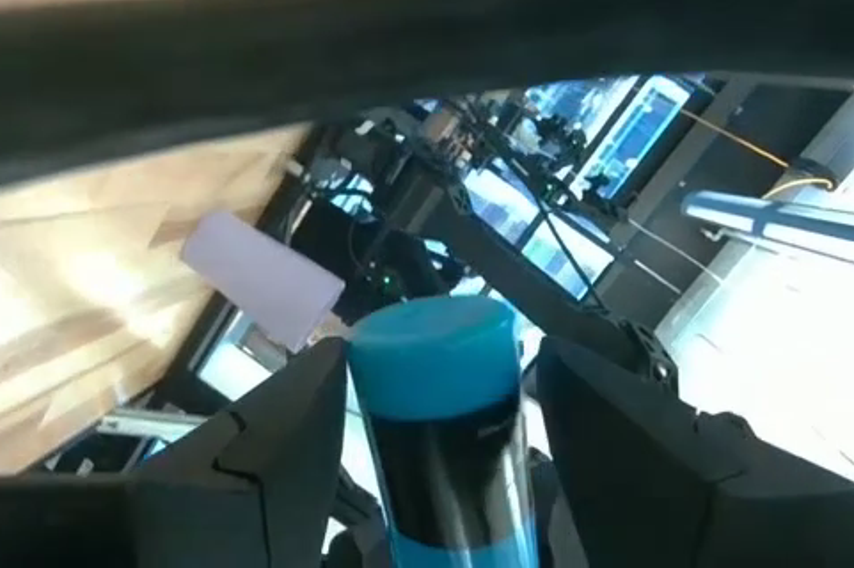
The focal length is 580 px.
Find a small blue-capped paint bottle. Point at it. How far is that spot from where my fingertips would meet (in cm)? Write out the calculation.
Where the fingertips would meet: at (456, 354), depth ≈ 11.0 cm
Small blue-capped paint bottle: at (432, 354), depth ≈ 9.3 cm
Forward = object depth - fingertip depth = 9.3 - 11.0 = -1.7 cm
Right of the fingertips ≈ -0.5 cm
Down from the fingertips ≈ -0.3 cm
Distance = √(forward² + right² + down²) = √((-1.7)² + (-0.5)² + (-0.3)²) = 1.8 cm
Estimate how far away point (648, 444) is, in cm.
7.0
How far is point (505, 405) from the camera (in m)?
0.098
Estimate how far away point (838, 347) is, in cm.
328.0
